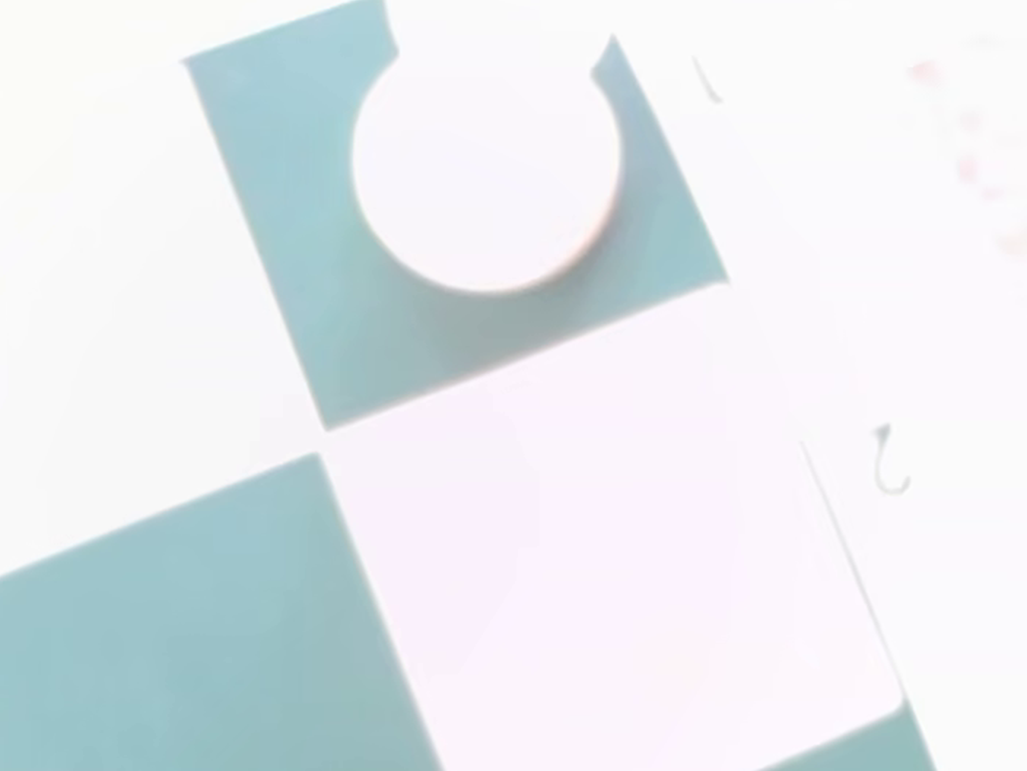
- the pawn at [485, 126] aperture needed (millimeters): 22
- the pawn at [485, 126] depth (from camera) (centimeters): 14.5
